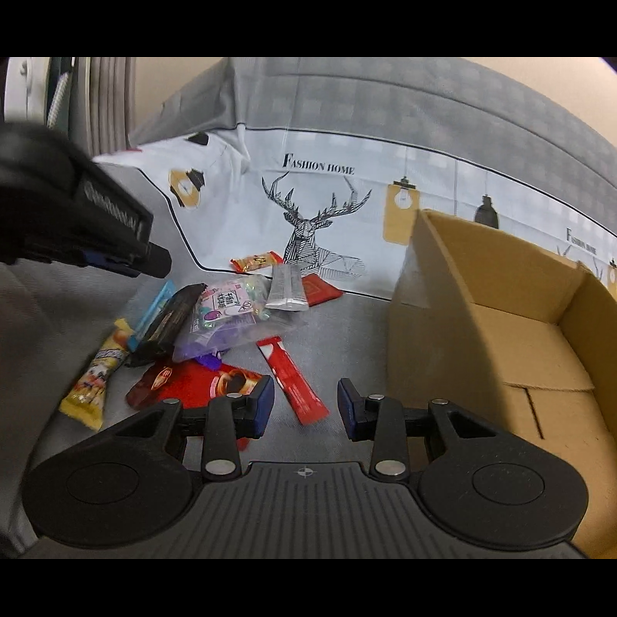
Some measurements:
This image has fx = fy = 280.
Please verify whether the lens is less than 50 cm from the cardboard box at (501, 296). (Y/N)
Y.
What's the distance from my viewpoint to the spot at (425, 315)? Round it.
20 cm.
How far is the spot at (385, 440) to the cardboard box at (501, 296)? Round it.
35 cm.
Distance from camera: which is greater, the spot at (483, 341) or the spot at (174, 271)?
The spot at (174, 271).
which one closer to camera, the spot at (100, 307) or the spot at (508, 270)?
The spot at (100, 307).
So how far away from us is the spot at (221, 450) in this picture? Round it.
6 cm.
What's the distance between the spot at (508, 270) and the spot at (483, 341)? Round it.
25 cm.
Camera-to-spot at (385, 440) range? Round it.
7 cm.
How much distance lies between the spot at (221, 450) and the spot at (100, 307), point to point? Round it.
25 cm.
